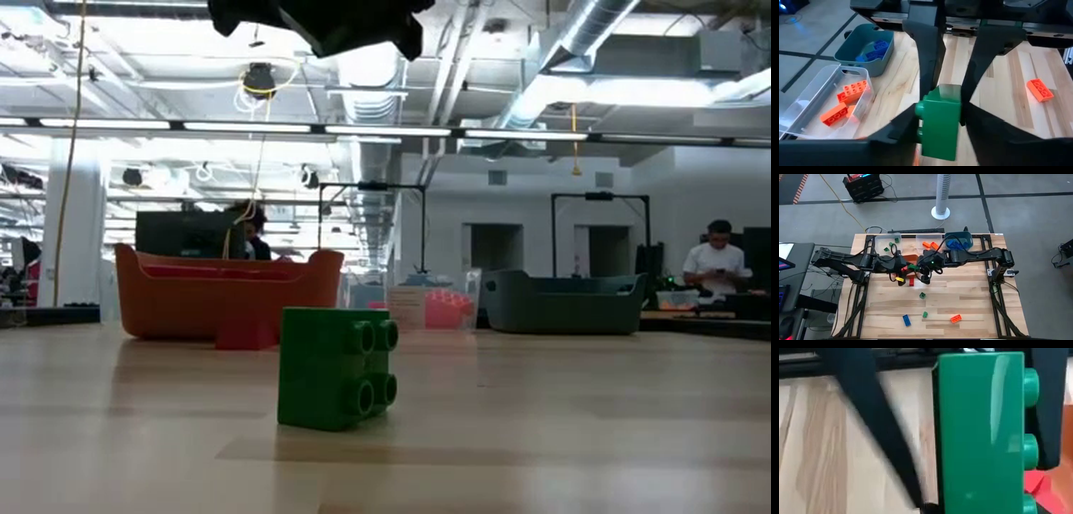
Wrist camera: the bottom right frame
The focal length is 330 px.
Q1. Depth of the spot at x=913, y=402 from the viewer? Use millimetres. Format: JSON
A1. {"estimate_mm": 480}

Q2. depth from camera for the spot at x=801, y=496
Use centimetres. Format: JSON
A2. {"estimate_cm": 40.2}

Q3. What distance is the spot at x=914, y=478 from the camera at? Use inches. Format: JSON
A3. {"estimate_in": 3.6}

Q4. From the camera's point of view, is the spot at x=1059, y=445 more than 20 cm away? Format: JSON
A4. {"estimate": false}

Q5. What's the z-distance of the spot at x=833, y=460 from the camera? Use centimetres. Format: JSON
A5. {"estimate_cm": 42.9}

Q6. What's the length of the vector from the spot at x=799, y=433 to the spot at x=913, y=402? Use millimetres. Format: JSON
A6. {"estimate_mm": 160}

